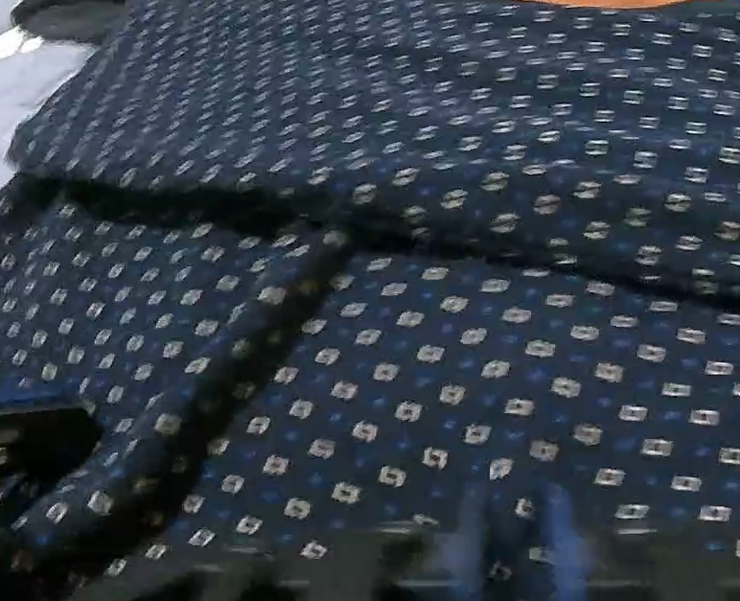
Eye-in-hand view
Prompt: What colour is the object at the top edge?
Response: The object at the top edge is orange.

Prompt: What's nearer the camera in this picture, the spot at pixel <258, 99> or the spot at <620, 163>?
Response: The spot at <620, 163>

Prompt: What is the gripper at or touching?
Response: Patterned fabric

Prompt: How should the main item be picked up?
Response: Pinch a folded edge gently and lift slowly

